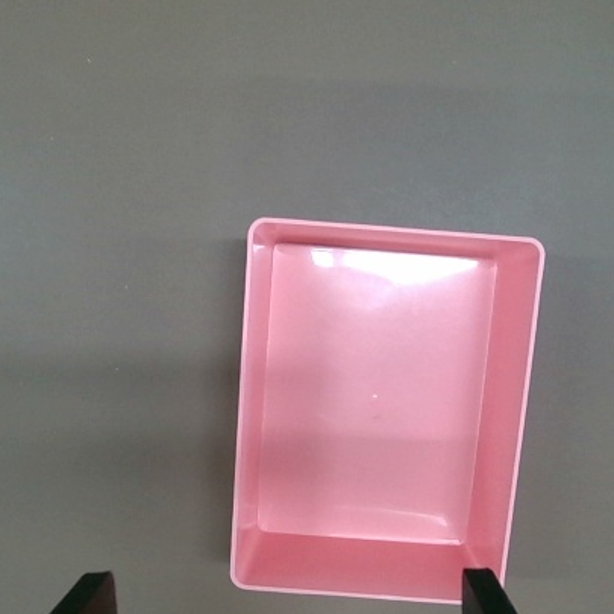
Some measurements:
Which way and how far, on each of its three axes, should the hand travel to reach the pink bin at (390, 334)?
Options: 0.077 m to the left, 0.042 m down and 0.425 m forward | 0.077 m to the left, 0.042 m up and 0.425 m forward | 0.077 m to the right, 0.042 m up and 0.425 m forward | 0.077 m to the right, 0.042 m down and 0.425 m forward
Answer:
0.077 m to the right, 0.042 m up and 0.425 m forward
